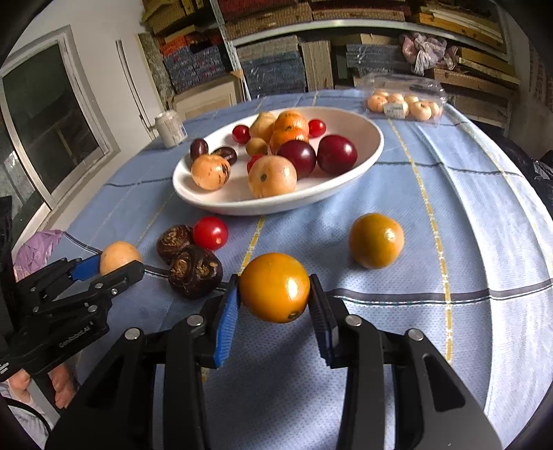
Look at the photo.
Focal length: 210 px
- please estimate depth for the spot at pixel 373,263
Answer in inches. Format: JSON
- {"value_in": 4.9}
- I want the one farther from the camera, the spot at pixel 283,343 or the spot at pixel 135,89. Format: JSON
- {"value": "spot at pixel 135,89"}
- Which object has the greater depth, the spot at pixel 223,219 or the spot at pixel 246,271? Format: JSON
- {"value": "spot at pixel 223,219"}
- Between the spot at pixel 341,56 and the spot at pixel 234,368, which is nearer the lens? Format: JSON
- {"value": "spot at pixel 234,368"}
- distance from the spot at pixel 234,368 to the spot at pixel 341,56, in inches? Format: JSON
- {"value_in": 58.8}
